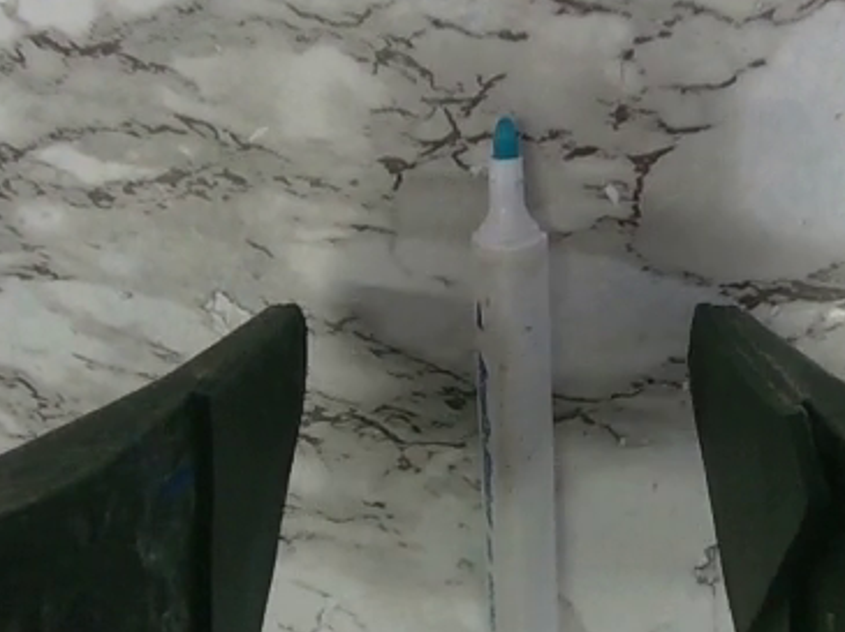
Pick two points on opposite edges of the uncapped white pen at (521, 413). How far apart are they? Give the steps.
Actual size: about 1.3 cm
Opposite edges: (480, 415), (552, 413)
Size in the image = sqrt((552 - 480)^2 + (415 - 413)^2) = 72 px
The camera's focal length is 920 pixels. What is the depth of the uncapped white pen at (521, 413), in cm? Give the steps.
Depth = focal length * actual size / size in the image = 920 * 1.3 / 72 = 16.6 cm
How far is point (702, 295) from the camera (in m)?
0.156
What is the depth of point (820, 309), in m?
0.154
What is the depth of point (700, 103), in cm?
14.7
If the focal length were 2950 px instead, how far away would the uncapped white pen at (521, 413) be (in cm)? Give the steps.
Depth = focal length * actual size / size in the image = 2950 * 1.3 / 72 = 53.3 cm
